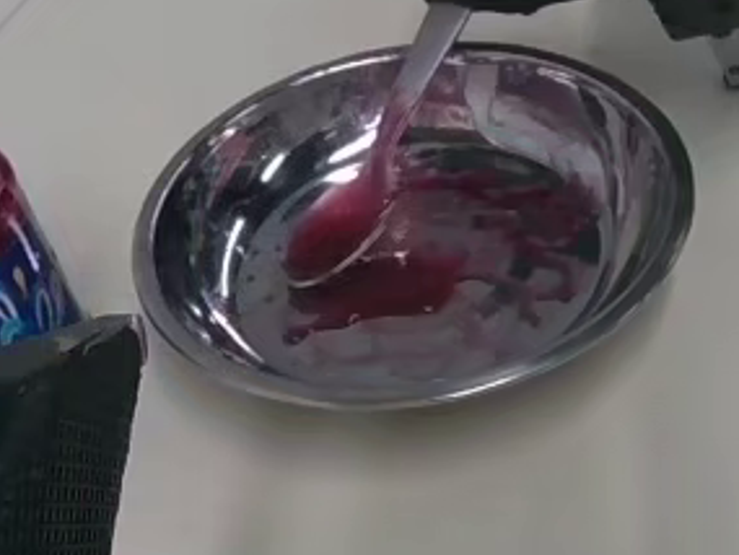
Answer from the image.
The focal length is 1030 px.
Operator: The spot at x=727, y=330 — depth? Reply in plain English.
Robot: I'd say 0.237 metres.
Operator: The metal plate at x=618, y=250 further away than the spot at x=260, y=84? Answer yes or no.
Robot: no
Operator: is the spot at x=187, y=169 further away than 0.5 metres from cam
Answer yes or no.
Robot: no
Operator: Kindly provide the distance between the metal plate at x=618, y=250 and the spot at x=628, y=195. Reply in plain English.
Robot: That's roughly 0.017 metres.
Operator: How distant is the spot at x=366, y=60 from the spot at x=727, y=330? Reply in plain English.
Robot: Roughly 0.129 metres.
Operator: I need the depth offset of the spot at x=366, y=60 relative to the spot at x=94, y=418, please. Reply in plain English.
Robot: Roughly 0.212 metres farther from the camera.
